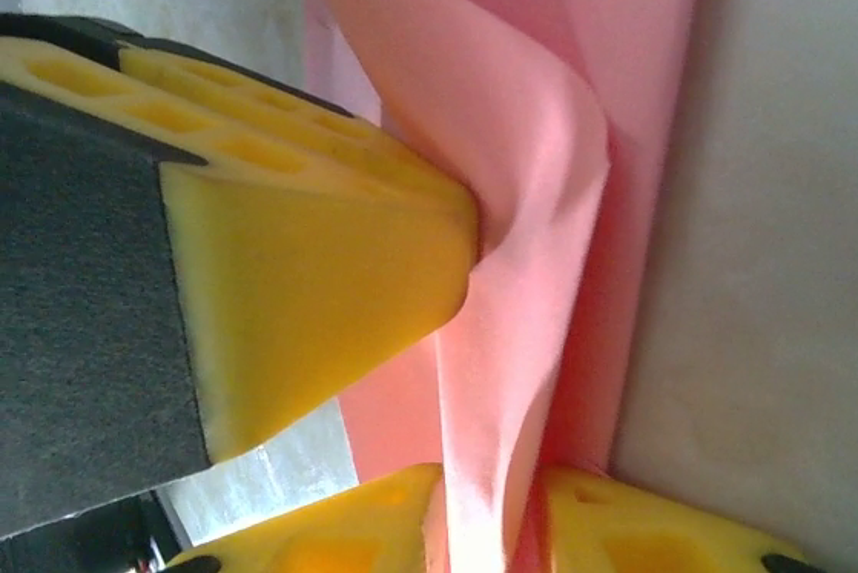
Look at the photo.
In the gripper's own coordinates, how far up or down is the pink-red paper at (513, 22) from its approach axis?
Up: 6.6cm
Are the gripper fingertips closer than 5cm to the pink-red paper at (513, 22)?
No
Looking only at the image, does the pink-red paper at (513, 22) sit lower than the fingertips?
No
